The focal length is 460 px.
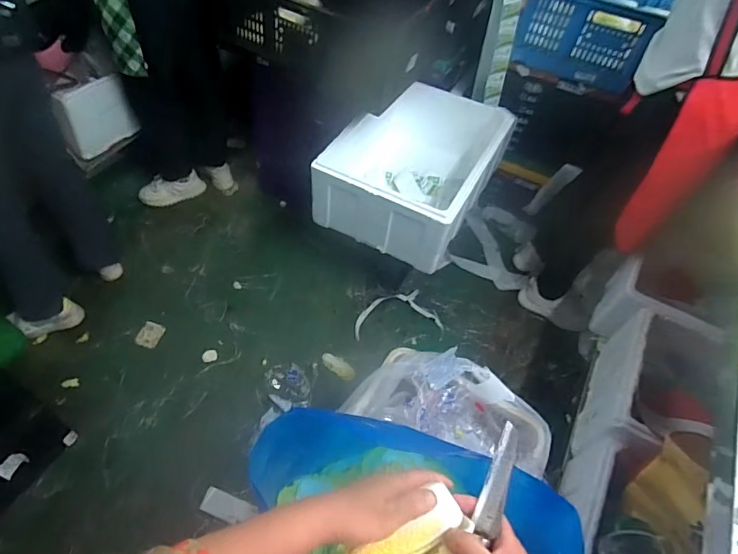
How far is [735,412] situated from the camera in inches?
24.77

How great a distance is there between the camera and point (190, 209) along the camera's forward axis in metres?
1.79

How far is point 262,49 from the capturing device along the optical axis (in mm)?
1339

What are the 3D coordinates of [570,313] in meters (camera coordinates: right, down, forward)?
(0.679, 0.128, 1.631)

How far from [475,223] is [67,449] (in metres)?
1.57

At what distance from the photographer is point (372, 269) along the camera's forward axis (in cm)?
172.3

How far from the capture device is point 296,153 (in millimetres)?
1676

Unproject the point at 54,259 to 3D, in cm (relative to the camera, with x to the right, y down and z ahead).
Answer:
(-101.6, -5.5, 140.7)

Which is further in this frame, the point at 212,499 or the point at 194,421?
the point at 194,421

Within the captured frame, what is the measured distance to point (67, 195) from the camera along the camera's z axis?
142.1 cm

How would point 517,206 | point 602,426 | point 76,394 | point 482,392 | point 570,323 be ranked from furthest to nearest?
point 517,206 > point 570,323 > point 76,394 > point 482,392 > point 602,426

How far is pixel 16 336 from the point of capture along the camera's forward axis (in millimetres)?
1111

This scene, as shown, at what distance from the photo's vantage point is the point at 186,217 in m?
1.76

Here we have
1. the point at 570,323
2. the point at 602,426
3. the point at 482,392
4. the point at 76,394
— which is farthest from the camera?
the point at 570,323

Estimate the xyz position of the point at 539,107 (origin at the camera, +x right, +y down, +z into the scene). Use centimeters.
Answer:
(58.8, -58.9, 169.7)

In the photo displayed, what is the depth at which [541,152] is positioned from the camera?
5.740 ft

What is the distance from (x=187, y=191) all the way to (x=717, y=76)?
5.397ft

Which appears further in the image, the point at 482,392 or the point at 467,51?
the point at 467,51

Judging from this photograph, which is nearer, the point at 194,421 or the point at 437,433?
the point at 437,433

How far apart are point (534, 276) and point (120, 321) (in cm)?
142.5

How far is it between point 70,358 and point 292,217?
0.93m

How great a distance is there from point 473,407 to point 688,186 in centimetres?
72.3
